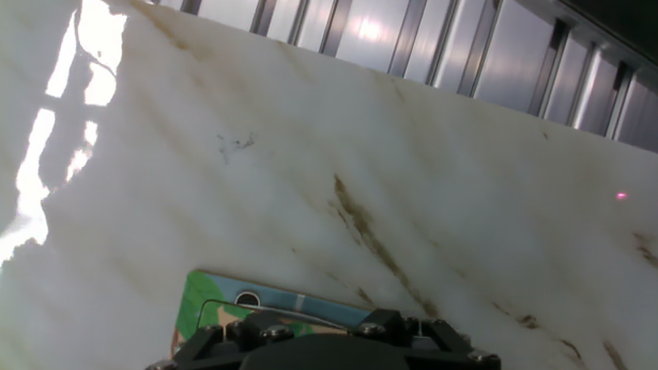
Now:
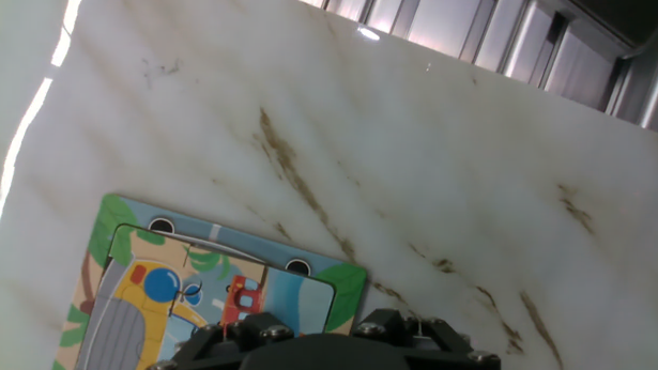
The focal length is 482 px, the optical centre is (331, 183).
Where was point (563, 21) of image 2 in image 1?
[626, 70]
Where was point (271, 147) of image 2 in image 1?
[347, 212]
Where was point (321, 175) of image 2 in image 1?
[398, 238]
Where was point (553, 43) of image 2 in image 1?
[617, 91]
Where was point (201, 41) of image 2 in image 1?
[273, 114]
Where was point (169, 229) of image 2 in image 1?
[255, 302]
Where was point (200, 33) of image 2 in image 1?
[271, 106]
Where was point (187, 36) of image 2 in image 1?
[259, 110]
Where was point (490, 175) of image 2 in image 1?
[567, 228]
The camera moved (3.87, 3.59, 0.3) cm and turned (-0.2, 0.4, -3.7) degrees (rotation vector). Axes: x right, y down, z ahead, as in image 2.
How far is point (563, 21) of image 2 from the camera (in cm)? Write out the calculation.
Same point in image 1: (626, 70)
Lens distortion: small
Corrected for the turn = (626, 70) rotated by (0.2, -0.4, 3.7) degrees = (628, 88)
Parallax in y = 88 − 21 = 67 px
Pixels from centre = 88 − 183 = -95 px
Depth = (focal length × move down − pixels from centre × move ahead) ÷ parallax = (482 × 3.59 − (-95) × 0.3) ÷ 67 = (1730.38 − (-28.5)) ÷ 67 = 1758.88 ÷ 67 = 26.3 cm
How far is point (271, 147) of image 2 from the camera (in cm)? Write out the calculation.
Same point in image 1: (347, 212)
Lens distortion: small
Corrected for the turn = (347, 212) rotated by (0.2, -0.4, 3.7) degrees = (342, 211)
Parallax in x = 342 − 271 = 71 px
Pixels from centre = 342 − 331 = 11 px
Depth = (focal length × move right − pixels from centre × move ahead) ÷ parallax = (482 × 3.87 − 11 × 0.3) ÷ 71 = (1865.34 − 3.3) ÷ 71 = 1862.04 ÷ 71 = 26.2 cm
